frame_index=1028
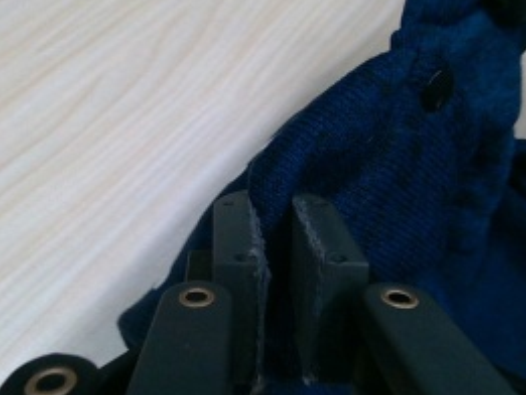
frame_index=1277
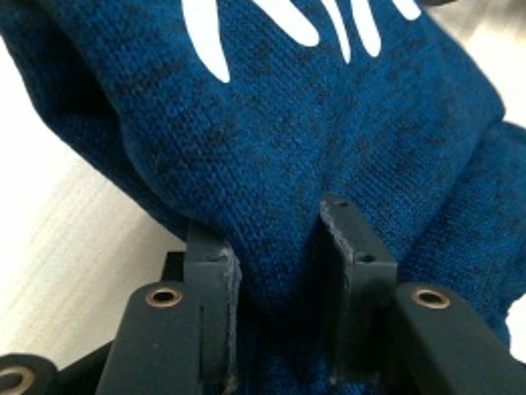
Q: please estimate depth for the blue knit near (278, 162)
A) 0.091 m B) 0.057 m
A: A) 0.091 m
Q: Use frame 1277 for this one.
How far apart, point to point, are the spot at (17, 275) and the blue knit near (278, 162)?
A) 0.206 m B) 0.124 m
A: B) 0.124 m
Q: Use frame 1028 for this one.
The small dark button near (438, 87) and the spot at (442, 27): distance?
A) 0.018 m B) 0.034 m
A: B) 0.034 m
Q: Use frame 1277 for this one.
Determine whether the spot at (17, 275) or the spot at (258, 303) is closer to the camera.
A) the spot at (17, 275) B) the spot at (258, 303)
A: B) the spot at (258, 303)
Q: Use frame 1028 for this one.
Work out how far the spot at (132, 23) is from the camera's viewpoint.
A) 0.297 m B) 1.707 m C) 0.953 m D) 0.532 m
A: A) 0.297 m
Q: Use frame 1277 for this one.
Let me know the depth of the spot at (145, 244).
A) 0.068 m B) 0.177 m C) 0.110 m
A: B) 0.177 m
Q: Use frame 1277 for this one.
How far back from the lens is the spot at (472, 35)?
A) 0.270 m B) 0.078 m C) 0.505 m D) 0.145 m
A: A) 0.270 m
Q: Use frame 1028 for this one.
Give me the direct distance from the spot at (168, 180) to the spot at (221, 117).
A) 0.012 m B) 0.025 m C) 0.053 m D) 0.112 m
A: C) 0.053 m
